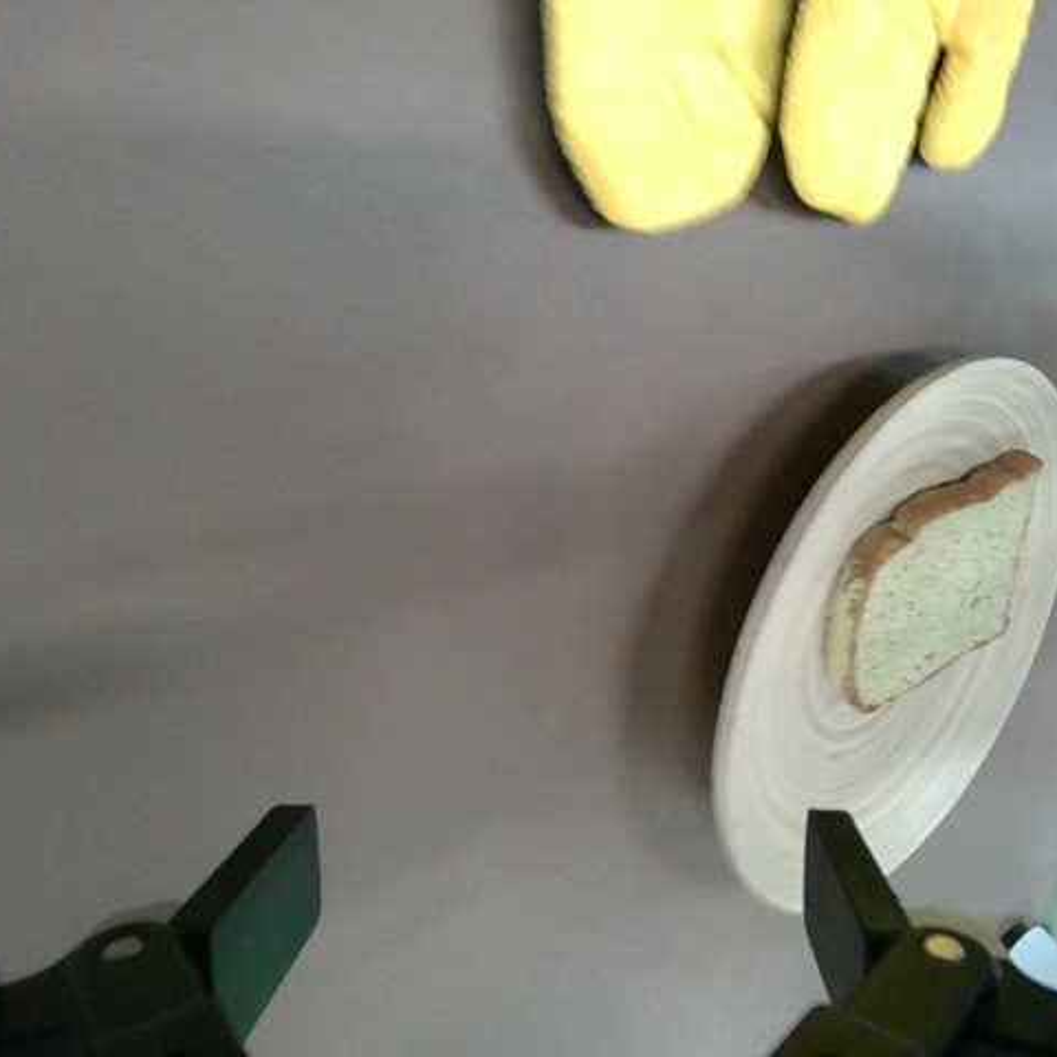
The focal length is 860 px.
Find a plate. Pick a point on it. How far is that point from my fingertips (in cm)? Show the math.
Where the fingertips would meet: pixel (561, 860), depth ≈ 16.4 cm
Plate: pixel (796, 749), depth ≈ 42.4 cm
Forward = object depth − fingertip depth = 42.4 − 16.4 = 26.0 cm
Right of the fingertips ≈ 10.0 cm
Down from the fingertips ≈ 4.3 cm
Total distance = √(forward² + right² + down²) = √(26.0² + 10.0² + 4.3²) = 28.2 cm
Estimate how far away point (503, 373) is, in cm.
26.9
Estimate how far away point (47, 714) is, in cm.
21.3
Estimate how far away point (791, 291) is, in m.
0.345
